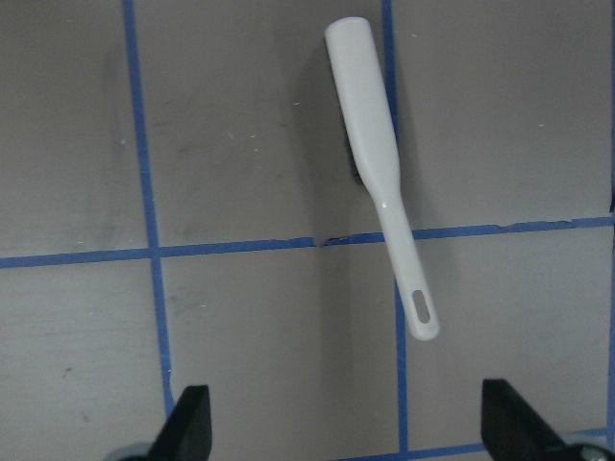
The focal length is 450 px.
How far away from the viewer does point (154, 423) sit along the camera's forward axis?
0.448m

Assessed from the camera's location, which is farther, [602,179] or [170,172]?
[602,179]

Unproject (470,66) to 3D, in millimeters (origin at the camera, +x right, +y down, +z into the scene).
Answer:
(156, -161, 432)

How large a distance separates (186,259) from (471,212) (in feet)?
0.939

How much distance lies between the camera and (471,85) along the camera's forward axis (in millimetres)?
434

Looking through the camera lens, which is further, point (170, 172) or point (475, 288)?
point (475, 288)

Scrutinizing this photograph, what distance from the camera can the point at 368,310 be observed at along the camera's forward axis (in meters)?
0.454

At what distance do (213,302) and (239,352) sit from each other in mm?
58

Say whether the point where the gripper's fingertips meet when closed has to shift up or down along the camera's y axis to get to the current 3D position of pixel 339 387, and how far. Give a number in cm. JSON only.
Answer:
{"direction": "down", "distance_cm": 10.3}

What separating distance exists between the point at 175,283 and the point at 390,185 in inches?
8.82

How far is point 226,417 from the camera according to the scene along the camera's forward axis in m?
0.455

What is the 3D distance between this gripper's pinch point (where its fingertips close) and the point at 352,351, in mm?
307

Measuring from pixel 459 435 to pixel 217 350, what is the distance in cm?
27.8

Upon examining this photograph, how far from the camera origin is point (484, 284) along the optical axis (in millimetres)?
463

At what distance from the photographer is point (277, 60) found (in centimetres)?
41.4

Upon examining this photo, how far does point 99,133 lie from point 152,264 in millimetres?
130

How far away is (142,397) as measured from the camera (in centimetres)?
44.3

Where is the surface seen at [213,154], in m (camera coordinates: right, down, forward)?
(-0.089, -0.074, 0.420)

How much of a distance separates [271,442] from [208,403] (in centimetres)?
35.9

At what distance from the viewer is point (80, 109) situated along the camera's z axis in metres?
0.403

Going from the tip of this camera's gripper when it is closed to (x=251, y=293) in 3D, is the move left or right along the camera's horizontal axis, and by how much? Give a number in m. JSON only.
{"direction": "left", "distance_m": 0.069}

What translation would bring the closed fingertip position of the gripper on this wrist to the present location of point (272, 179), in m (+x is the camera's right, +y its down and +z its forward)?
(-0.047, -0.109, 0.268)

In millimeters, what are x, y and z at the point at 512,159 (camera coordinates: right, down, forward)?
(205, -73, 448)

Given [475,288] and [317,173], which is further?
[475,288]

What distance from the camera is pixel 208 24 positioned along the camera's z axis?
1.325 ft
